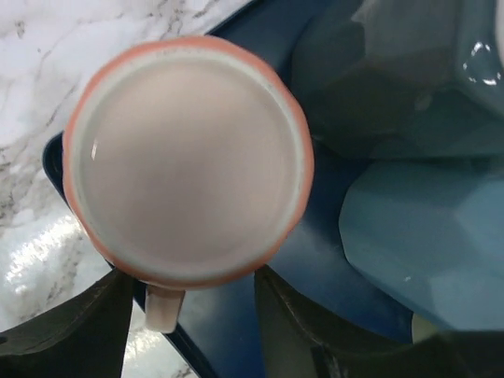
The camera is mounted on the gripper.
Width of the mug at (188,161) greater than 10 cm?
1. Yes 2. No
2

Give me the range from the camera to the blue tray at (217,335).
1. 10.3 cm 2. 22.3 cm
2

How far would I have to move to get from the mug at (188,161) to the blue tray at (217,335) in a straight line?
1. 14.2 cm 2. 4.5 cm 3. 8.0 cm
1

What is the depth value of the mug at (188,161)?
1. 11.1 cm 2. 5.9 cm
1

